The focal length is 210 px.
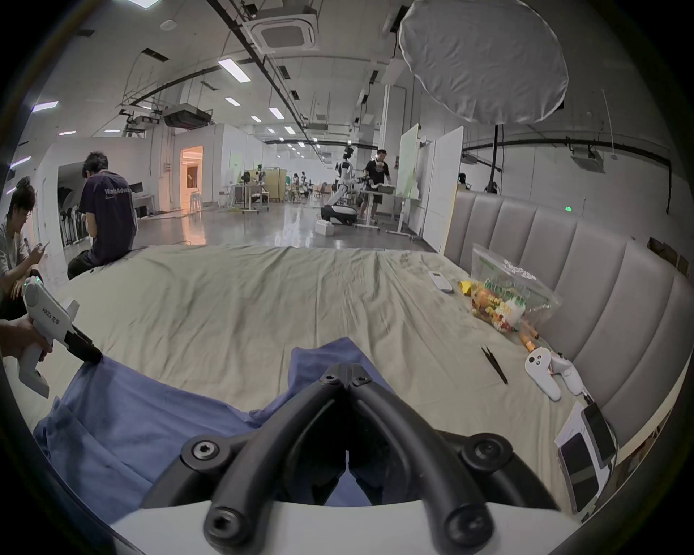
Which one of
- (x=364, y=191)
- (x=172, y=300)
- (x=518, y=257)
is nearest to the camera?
(x=172, y=300)

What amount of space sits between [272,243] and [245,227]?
1257 millimetres

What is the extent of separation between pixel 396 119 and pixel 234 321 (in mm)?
6281

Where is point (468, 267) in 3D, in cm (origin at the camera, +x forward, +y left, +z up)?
(76.2, -50.8, 4.3)

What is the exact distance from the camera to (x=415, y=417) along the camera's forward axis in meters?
0.060

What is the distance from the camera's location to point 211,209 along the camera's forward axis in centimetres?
516.0

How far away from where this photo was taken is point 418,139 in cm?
307.7

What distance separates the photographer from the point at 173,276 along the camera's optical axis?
534 millimetres

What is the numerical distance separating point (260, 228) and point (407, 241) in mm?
2558

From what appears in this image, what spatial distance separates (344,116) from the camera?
5735 mm

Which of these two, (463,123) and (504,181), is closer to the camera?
(463,123)

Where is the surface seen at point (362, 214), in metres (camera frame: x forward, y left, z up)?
(4.375, -0.319, 1.382)

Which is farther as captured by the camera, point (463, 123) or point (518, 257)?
point (463, 123)

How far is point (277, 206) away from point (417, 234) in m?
4.164

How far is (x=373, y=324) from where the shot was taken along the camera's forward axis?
44.5cm

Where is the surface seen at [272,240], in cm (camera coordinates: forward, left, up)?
(279.6, 108.1, 53.9)

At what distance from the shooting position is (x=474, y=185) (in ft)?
21.948

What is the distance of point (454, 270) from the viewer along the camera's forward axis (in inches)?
30.97

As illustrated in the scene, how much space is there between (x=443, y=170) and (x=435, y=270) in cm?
245.6

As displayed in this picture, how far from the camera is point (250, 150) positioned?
5706 mm

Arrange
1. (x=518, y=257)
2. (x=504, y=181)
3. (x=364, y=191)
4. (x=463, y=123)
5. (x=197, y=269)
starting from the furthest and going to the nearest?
(x=504, y=181) → (x=463, y=123) → (x=364, y=191) → (x=197, y=269) → (x=518, y=257)

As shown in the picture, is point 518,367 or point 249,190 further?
point 249,190

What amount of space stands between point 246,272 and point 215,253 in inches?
11.53
